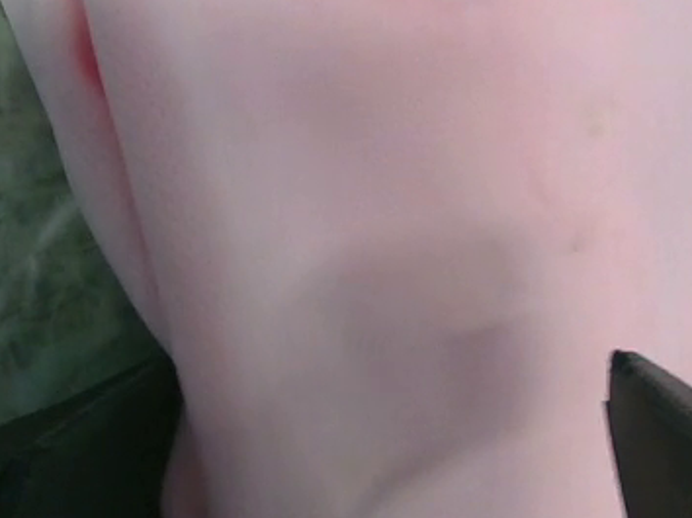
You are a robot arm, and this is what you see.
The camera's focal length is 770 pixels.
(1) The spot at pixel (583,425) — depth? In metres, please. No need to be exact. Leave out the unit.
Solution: 0.19
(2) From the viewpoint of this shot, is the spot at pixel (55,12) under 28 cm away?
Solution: Yes
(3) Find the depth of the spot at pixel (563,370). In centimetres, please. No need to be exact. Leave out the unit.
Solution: 18
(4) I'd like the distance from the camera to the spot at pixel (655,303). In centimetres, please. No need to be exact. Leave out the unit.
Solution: 20
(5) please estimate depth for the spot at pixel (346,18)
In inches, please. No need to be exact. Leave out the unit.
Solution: 6
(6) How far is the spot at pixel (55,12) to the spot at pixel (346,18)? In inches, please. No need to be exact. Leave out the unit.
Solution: 2
